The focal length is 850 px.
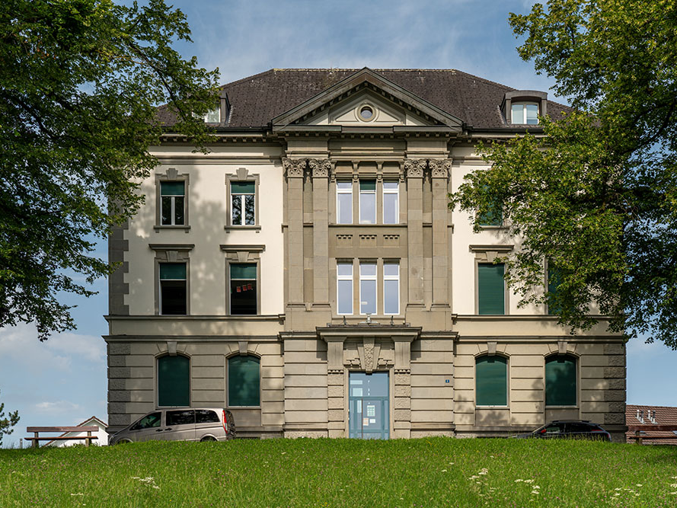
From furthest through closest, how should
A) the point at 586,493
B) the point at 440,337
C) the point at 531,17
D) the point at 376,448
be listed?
the point at 440,337, the point at 531,17, the point at 376,448, the point at 586,493

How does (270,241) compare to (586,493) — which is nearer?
(586,493)

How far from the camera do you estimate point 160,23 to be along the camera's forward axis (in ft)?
89.5

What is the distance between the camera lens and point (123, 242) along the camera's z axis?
122ft

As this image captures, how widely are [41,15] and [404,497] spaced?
16.4 m

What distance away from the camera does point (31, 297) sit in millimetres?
27199

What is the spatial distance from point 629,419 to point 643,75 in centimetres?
3865

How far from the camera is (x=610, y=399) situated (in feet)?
121

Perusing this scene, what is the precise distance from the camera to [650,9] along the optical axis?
78.5ft

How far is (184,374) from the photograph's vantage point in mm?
36946

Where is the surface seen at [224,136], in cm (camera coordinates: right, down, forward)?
(-505, -518, 3741)

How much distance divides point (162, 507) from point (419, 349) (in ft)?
76.4

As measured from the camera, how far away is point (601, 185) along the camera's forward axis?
1064 inches

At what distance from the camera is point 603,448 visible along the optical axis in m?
25.3

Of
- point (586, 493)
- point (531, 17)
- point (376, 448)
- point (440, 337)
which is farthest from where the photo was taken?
point (440, 337)

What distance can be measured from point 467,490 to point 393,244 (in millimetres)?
22568

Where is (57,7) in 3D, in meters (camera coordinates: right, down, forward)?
(-7.54, -6.62, 22.76)

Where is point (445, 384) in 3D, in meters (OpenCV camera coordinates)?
(4.58, 5.59, 36.10)

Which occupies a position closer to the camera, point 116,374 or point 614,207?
point 614,207

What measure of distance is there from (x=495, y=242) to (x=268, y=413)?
12464 millimetres

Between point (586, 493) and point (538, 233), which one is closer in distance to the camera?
point (586, 493)

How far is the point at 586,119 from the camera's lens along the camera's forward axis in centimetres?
2727

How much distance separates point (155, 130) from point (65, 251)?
5397mm
